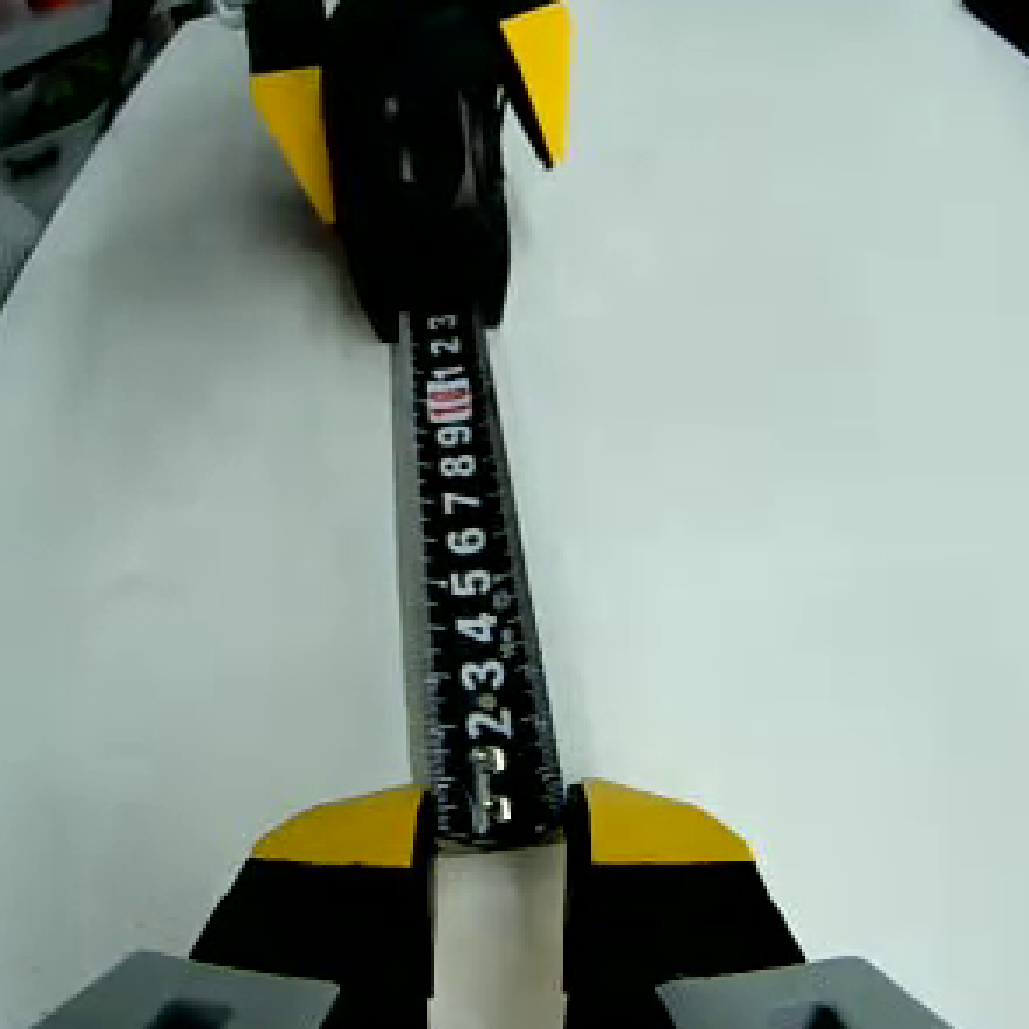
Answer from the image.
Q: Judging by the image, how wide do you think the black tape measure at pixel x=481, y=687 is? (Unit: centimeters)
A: roughly 2.3 centimeters
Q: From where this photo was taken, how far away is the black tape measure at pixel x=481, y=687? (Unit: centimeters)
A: I'd estimate 13.1 centimeters.
